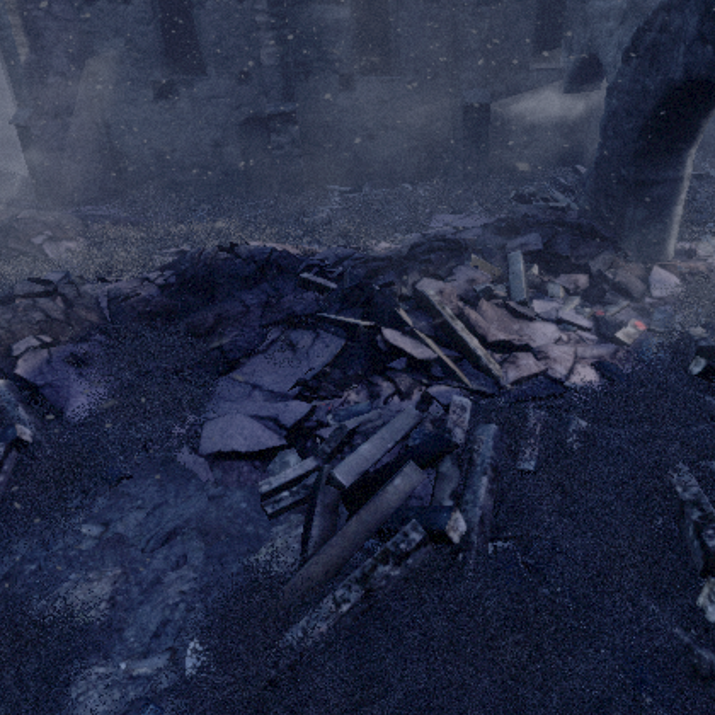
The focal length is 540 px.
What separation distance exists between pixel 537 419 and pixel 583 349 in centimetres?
207

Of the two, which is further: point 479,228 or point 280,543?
point 479,228

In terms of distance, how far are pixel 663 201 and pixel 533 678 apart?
7303mm

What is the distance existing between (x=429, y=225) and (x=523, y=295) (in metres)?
3.79

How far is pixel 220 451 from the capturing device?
204 inches

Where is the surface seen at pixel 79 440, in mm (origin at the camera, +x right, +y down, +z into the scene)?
(-2528, 728, 5257)

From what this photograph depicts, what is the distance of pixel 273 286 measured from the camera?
7587 mm

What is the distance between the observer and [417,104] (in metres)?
12.7

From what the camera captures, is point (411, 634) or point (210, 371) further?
point (210, 371)

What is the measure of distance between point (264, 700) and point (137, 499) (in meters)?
2.20

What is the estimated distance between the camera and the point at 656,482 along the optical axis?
432 cm

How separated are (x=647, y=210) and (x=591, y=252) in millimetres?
1033

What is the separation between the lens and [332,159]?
13.2 m

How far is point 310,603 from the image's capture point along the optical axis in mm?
3757

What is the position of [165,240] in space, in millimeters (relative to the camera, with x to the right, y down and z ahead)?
(-3553, -2226, 10311)

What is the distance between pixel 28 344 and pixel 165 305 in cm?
164

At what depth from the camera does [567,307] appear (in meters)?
7.30

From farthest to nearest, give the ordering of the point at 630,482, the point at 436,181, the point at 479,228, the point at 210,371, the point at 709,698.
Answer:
the point at 436,181
the point at 479,228
the point at 210,371
the point at 630,482
the point at 709,698

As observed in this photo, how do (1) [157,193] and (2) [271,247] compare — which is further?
(1) [157,193]

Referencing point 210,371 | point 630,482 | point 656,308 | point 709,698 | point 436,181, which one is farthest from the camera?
point 436,181

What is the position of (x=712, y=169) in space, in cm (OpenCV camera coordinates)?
(868, -460, 1240)

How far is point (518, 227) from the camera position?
340 inches

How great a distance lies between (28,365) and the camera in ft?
20.0
